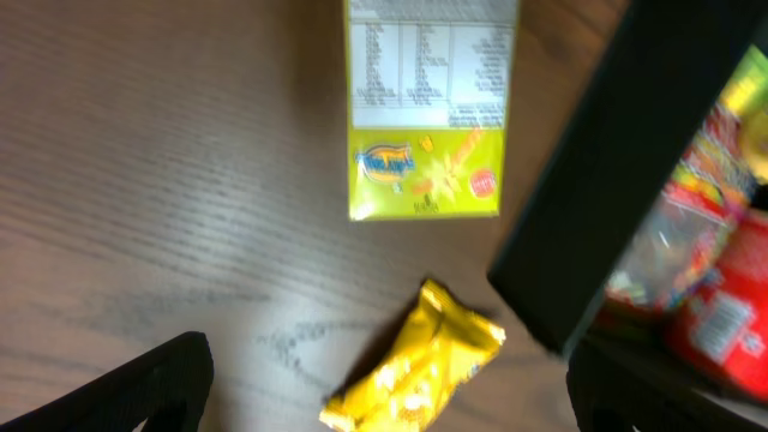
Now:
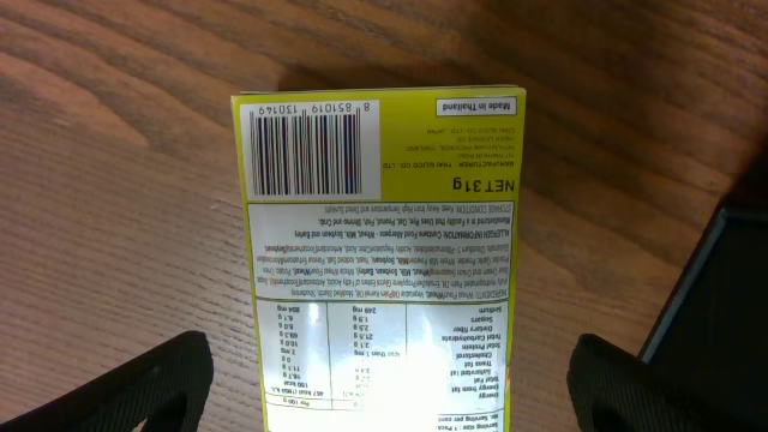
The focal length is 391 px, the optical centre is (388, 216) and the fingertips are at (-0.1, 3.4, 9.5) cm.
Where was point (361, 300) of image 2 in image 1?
[425, 23]
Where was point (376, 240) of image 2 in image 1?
out of view
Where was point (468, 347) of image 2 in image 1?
[490, 58]
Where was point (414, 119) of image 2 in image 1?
out of view
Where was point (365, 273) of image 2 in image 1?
[428, 2]
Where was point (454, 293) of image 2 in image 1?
[483, 18]
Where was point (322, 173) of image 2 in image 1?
out of view
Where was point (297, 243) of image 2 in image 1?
out of view
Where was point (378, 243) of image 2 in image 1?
out of view
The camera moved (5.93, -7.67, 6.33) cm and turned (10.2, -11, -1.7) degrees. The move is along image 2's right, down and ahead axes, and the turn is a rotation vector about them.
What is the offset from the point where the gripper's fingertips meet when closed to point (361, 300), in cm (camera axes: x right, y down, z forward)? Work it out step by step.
Match in image 1: (425, 23)
Lens distortion: small
Without the rotation = (425, 23) rotated by (-10.2, 11, 1.7) degrees = (503, 100)
Disparity in y = 100 - 300 = -200 px
Pixels from centre = 100 - 216 = -116 px
Depth = (focal length × move down - pixels from centre × move ahead) / disparity = (391 × (-7.67) - (-116) × 6.33) / (-200) = (-2998.97 - (-734.28)) / (-200) = -2264.69 / (-200) = 11.3 cm
Right of the camera = (x - centre x) × depth / focal length = (361 - 388) × 11.3 / 391 = -0.8 cm
Down from the camera = (y - centre y) × depth / focal length = (300 - 216) × 11.3 / 391 = 2.4 cm
Offset = (right, down, depth) - fingertips = (-0.8, 2.4, 11.3) - (-0.1, 3.4, 9.5) = (-0.7, -1.0, 1.8) cm
Is that point where the fingertips would close? no
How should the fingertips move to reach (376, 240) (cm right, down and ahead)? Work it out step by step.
Match in image 1: out of view, so can't triangulate
Depth by eye ≈ 10.8 cm
Right of the camera = (x - centre x) × depth / focal length = (376 - 388) × 10.8 / 391 = -0.3 cm
Down from the camera = (y - centre y) × depth / focal length = (240 - 216) × 10.8 / 391 = 0.7 cm
Offset = (right, down, depth) - fingertips = (-0.3, 0.7, 10.8) - (-0.1, 3.4, 9.5) = (-0.2, -2.7, 1.3) cm
Is that point where the fingertips would close? no
